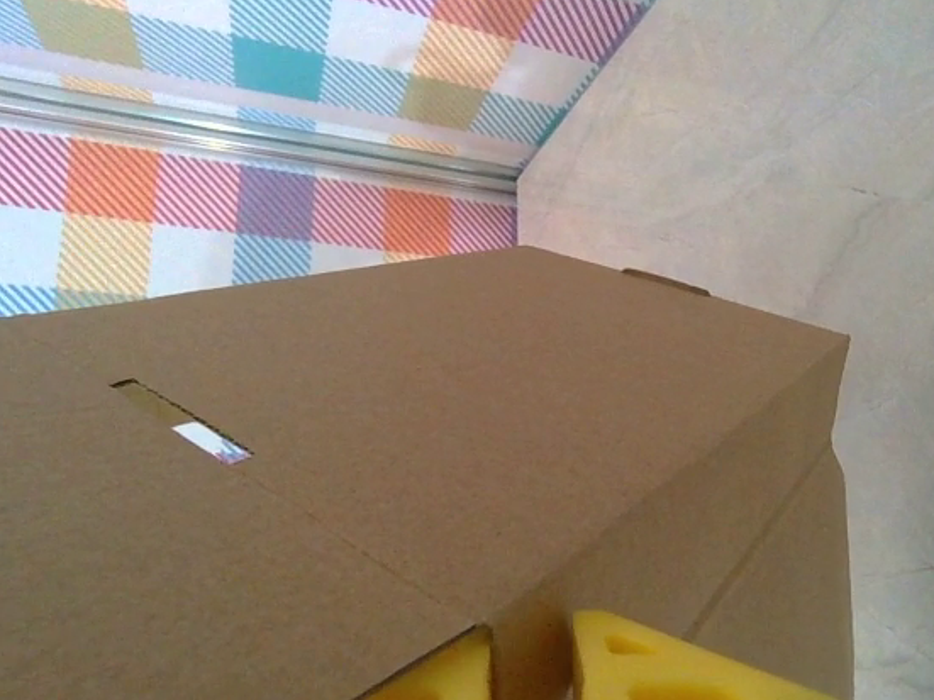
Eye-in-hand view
Question for the scene: gripper goes 20 millimetres ahead in its facing direction — is the cardboard seen at (507, 441) still beyond it?
A. Yes
B. No
-> A. Yes
How far left/right must the TCP travel to sit in line with the cardboard seen at (507, 441), in millimeters?
-> 5 millimetres to the left
